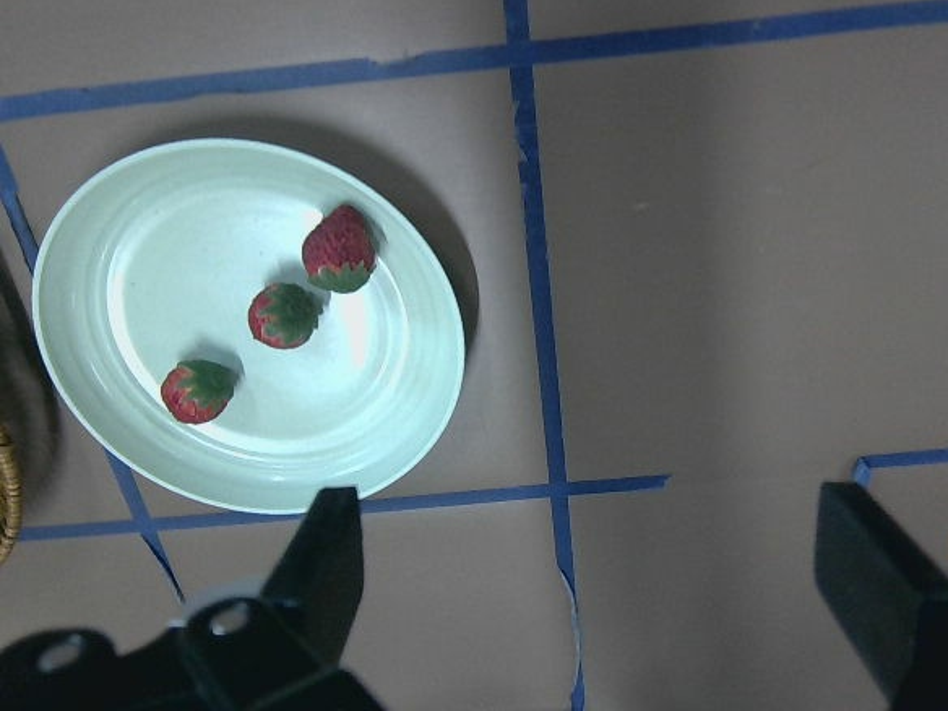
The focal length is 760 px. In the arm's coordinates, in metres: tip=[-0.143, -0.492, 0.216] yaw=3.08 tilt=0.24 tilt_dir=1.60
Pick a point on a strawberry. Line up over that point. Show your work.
Strawberry: at (336, 247)
Where the gripper would land: (555, 204)
Gap right in the image ≈ -0.095 m
Gap up in the image ≈ -0.007 m
Image right, in the arm's axes = (cos(yaw), sin(yaw)) = (cos(3.08), sin(3.08)) = (-0.998, 0.062)
Image up, in the arm's axes = (-sin(yaw), cos(yaw)) = (-0.062, -0.998)
Move = gap right × image right + gap up × image up = -0.095 × (-0.998, 0.062) + (-0.007) × (-0.062, -0.998) = (0.095, 0.001) m
Target = tip + move = (-0.143, -0.492) + (0.095, 0.001) = (-0.048, -0.491) m
Distance to move = √(0.095² + 0.001²) = 0.095 m
Lined up already (within 0.02 m)? 0.095 ≥ 0.02, so no
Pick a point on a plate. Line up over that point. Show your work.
Plate: at (156, 257)
Where the gripper would land: (555, 204)
Gap right in the image ≈ -0.187 m
Gap up in the image ≈ -0.019 m
Image right, in the arm's axes = (cos(yaw), sin(yaw)) = (cos(3.08), sin(3.08)) = (-0.998, 0.062)
Image up, in the arm's axes = (-sin(yaw), cos(yaw)) = (-0.062, -0.998)
Move = gap right × image right + gap up × image up = -0.187 × (-0.998, 0.062) + (-0.019) × (-0.062, -0.998) = (0.188, 0.007) m
Target = tip + move = (-0.143, -0.492) + (0.188, 0.007) = (0.045, -0.485) m
Distance to move = √(0.188² + 0.007²) = 0.188 m
Lined up already (within 0.02 m)? 0.188 ≥ 0.02, so no
